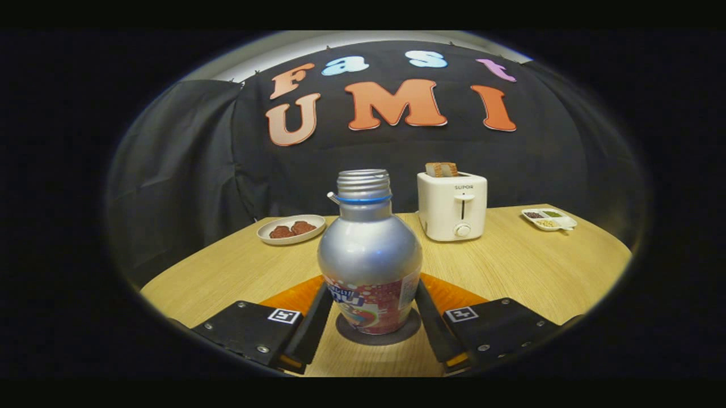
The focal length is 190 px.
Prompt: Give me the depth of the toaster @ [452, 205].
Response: ~32.3 cm

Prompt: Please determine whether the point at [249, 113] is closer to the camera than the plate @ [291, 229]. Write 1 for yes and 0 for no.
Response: 0

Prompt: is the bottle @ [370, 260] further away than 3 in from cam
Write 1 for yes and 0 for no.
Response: 1

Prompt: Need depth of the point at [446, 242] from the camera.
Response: ~35.4 cm

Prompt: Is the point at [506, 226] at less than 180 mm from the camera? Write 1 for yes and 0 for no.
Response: 0

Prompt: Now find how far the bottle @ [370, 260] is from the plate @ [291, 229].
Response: ~46.5 cm

